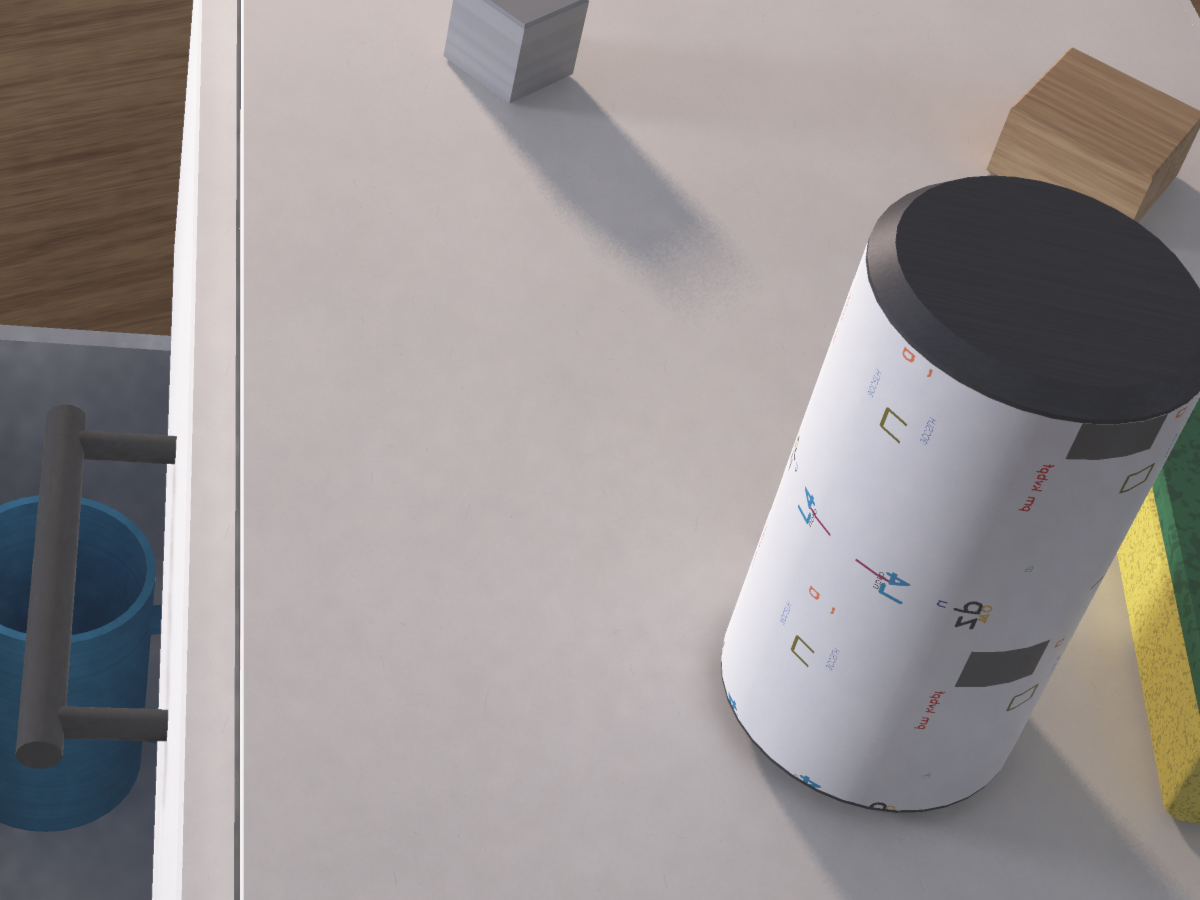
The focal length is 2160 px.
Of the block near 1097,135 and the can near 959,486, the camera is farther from the block.
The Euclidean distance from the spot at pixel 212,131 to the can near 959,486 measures 11.1in.
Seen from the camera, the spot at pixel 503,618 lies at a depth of 18.5in.
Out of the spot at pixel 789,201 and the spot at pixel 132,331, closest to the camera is the spot at pixel 789,201.
